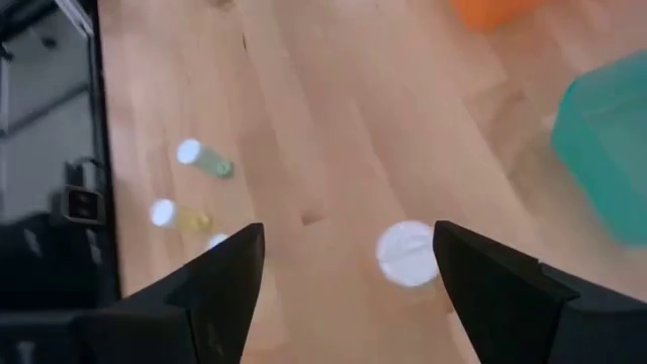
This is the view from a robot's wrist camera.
- The orange bin at pixel [479, 18] sits toward which compass direction, west or east, if this photo was taken with the camera level and looking south?
Options: west | east
- west
- Were the orange bin at pixel [479, 18] exchanged with an item placed at the very middle of the picture, in which direction, left or right, would the orange bin at pixel [479, 18] be carried?
Options: right | left
- left
- Would cropping away the right half of this picture keep the small bottle at pixel [196, 156] in view?
Options: no | yes
- yes
